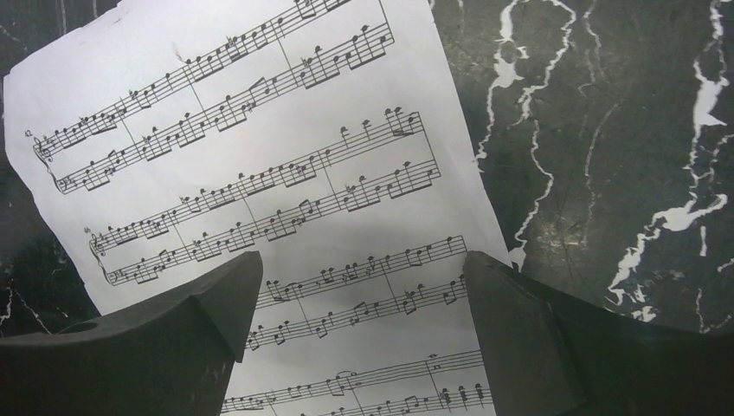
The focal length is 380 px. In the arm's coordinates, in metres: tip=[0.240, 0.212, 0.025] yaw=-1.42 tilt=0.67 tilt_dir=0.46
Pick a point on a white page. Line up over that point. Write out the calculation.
White page: at (314, 231)
Where the gripper would land: (369, 249)
Error right in the picture ≈ -0.024 m
Error up in the picture ≈ 0.007 m
Picture right, in the arm's axes = (cos(yaw), sin(yaw)) = (cos(-1.42), sin(-1.42)) = (0.150, -0.989)
Picture up, in the arm's axes = (-sin(yaw), cos(yaw)) = (0.989, 0.150)
Move = error right × picture right + error up × picture up = -0.024 × (0.150, -0.989) + 0.007 × (0.989, 0.150) = (0.003, 0.025) m
Goal = tip + move = (0.240, 0.212) + (0.003, 0.025) = (0.243, 0.237) m
Length of the move = √(0.003² + 0.025²) = 0.025 m
Lined up to begin with (within 0.02 m)? 0.025 ≥ 0.02, so no
